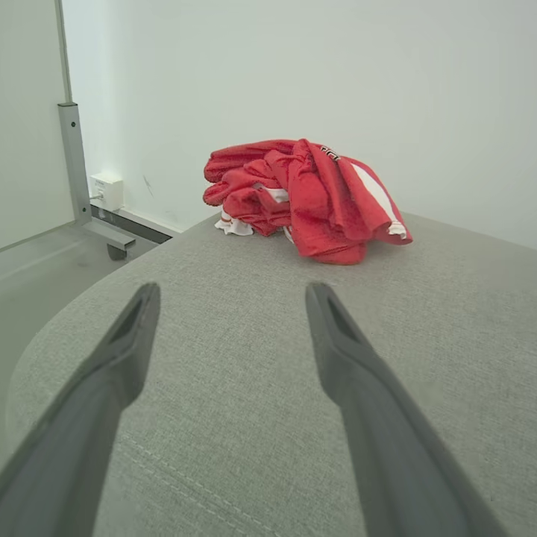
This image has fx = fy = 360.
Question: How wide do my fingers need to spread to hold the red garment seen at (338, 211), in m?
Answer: 0.096m

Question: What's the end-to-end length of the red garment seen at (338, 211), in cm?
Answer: 26.7cm

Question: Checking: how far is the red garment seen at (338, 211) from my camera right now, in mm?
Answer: 330mm

